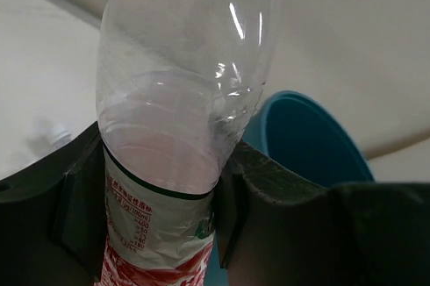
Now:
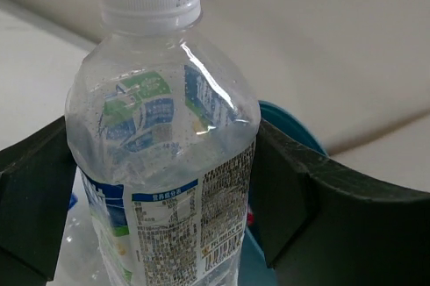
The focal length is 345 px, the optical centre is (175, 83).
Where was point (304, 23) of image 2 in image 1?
[337, 25]
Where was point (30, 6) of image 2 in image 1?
out of view
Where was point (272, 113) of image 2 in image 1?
[306, 107]
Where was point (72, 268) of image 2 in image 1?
hidden
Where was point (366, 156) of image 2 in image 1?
[391, 165]
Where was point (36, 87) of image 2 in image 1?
[74, 73]
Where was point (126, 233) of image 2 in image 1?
moved
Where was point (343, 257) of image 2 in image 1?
on the gripper
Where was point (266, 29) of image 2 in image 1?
[297, 29]
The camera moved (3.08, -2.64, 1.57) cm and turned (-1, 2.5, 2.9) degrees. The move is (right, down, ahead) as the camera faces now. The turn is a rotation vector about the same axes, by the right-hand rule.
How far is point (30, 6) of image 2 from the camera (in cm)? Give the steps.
In image 1: out of view, so can't triangulate
Estimated depth ~ 69.5 cm
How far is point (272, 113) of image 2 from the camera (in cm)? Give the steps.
In image 1: (306, 107)
Lens distortion: small
Corrected for the turn = (306, 107) rotated by (1, -2.5, -2.9) degrees = (290, 94)
Disparity in y = 94 - 113 = -19 px
Pixels from centre = 94 - 83 = 11 px
Depth = (focal length * move down - pixels from centre * move ahead) / disparity = (345 * (-2.64) - 11 * 1.57) / (-19) = (-910.8 - 17.27) / (-19) = -928.07 / (-19) = 48.8 cm
